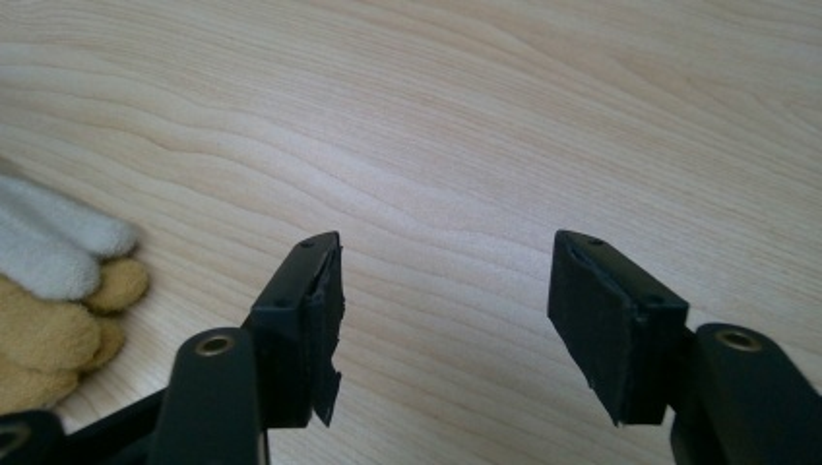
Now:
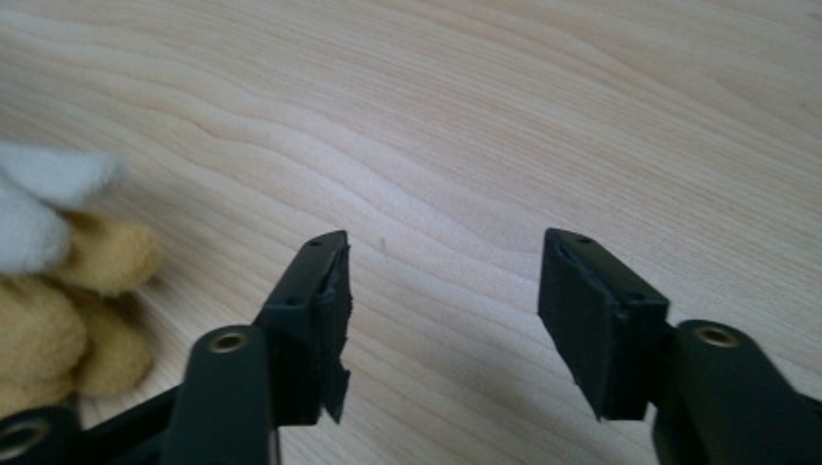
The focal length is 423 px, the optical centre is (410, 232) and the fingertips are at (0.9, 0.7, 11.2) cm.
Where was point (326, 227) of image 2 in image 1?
[283, 226]
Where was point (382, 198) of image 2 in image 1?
[330, 195]
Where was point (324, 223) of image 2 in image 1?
[281, 223]
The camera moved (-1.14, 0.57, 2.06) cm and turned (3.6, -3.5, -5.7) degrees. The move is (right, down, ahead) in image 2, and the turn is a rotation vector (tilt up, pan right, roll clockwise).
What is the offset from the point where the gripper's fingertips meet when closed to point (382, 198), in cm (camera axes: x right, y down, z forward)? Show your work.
Match in image 1: (330, 195)
Lens distortion: small
Without the rotation = (330, 195) rotated by (-3.6, 3.5, 5.7) degrees = (359, 215)
Disparity in x = 359 - 382 = -23 px
Pixels from centre = 359 - 410 = -51 px
Depth = (focal length * move right - pixels from centre * move ahead) / disparity = (423 * (-1.14) - (-51) * 2.06) / (-23) = (-482.22 - (-105.06)) / (-23) = -377.16 / (-23) = 16.4 cm
Right of the camera = (x - centre x) * depth / focal length = (382 - 410) * 16.4 / 423 = -1.1 cm
Down from the camera = (y - centre y) * depth / focal length = (198 - 232) * 16.4 / 423 = -1.3 cm
From the fingertips = (right, down, depth) - fingertips = (-1.1, -1.3, 16.4) - (0.9, 0.7, 11.2) = (-2.0, -2.0, 5.2) cm
Would the fingertips close on that exact spot? no
